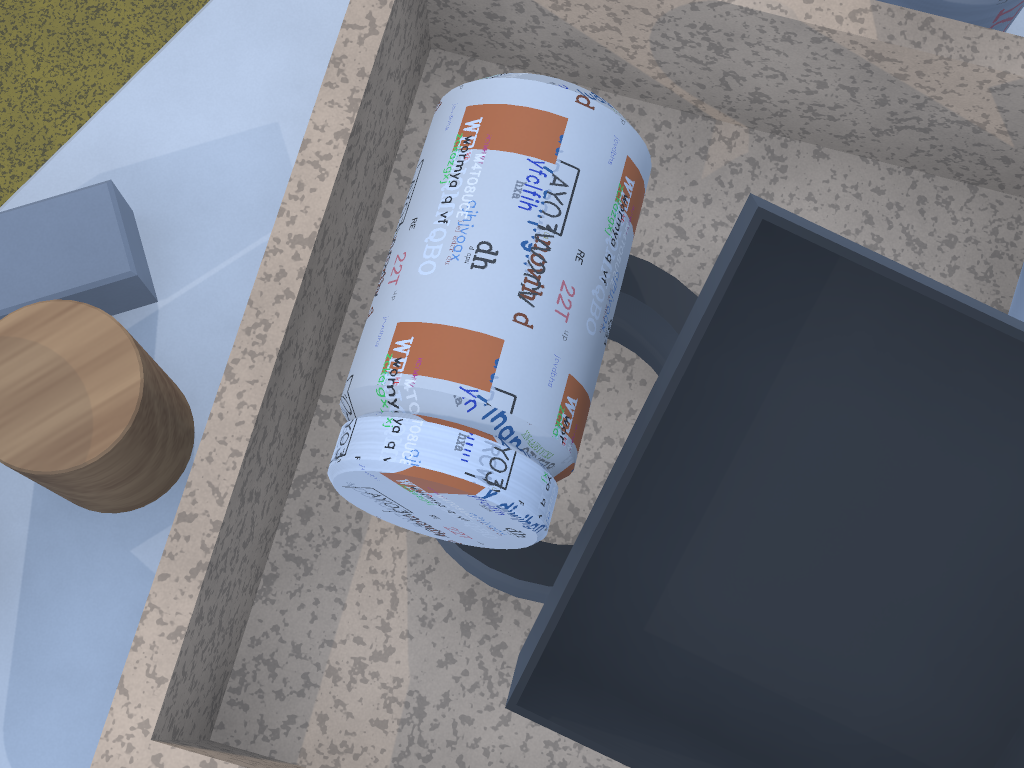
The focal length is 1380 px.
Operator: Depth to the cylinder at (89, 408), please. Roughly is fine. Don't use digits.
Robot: three hundred seventy-one millimetres
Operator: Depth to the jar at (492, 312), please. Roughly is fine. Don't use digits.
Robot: three hundred twenty-six millimetres
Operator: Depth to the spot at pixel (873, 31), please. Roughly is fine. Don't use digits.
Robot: three hundred ninety-one millimetres
